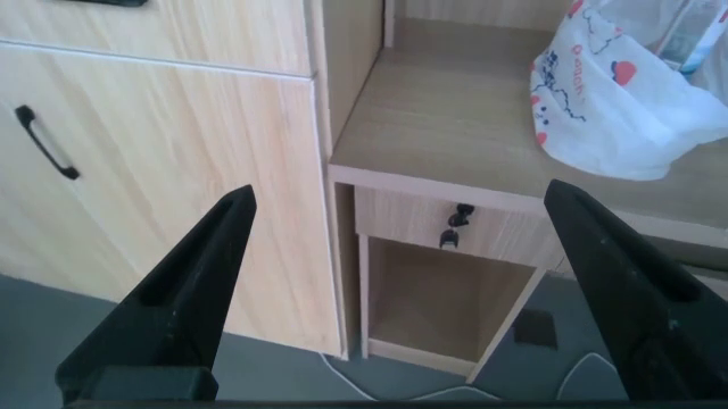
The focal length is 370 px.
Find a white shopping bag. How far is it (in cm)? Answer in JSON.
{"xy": [622, 117], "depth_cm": 39.5}
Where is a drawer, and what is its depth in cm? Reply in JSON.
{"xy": [243, 34], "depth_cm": 37.0}
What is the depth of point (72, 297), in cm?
129.9
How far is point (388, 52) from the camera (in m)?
0.661
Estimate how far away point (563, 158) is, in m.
0.453
